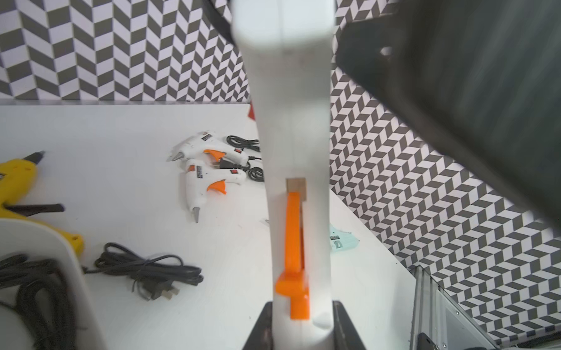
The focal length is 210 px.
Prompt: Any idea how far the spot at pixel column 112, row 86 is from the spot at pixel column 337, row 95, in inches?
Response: ~20.4 inches

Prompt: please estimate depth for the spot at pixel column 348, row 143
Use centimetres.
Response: ~60.6 centimetres

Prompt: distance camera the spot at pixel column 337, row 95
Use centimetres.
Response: ~59.1 centimetres

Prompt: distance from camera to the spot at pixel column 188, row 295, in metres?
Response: ~0.274 metres

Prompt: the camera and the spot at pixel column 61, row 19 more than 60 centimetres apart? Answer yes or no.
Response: no

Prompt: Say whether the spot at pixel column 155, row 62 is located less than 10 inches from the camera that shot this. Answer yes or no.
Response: no

